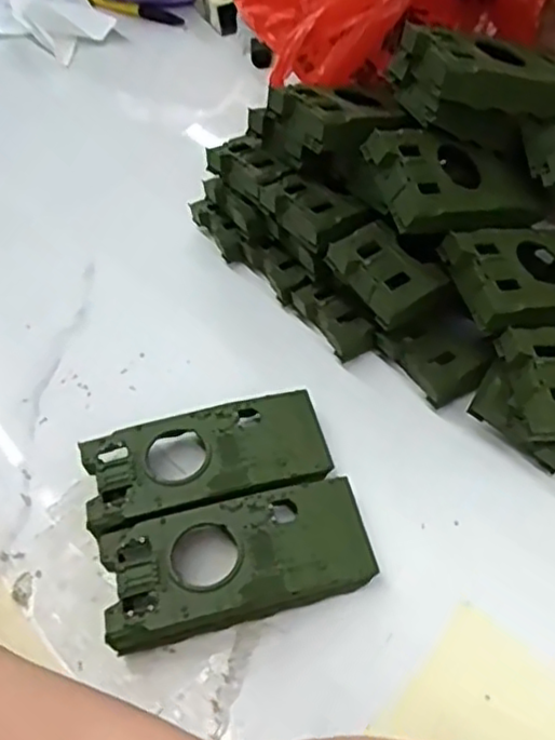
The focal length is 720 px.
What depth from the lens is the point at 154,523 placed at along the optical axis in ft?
0.983

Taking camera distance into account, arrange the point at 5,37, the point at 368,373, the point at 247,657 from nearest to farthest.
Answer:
the point at 247,657 < the point at 368,373 < the point at 5,37

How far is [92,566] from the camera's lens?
0.311 metres

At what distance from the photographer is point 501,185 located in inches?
13.28

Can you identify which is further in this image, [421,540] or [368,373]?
[368,373]

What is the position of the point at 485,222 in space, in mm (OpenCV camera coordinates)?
(95, -68, 325)

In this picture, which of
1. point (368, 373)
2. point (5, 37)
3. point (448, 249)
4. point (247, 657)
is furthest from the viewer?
point (5, 37)

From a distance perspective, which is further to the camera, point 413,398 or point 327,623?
point 413,398

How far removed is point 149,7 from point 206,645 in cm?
53.3

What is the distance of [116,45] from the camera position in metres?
0.602

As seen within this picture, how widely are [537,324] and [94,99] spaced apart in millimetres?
465

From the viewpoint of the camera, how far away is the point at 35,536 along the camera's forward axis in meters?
0.328

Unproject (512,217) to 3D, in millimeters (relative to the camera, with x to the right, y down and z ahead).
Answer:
(112, -73, 338)

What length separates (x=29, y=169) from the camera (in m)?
0.573

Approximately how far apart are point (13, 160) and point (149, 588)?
0.406m

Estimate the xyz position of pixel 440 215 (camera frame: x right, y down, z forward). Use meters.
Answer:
(0.070, -0.067, 0.307)

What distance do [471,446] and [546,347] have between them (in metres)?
0.059

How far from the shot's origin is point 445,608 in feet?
0.937

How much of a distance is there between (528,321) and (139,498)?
179 mm

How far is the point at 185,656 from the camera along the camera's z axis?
28.7 cm

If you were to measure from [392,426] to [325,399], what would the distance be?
0.111ft

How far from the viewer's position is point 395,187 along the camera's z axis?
1.035ft

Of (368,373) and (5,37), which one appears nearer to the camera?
(368,373)
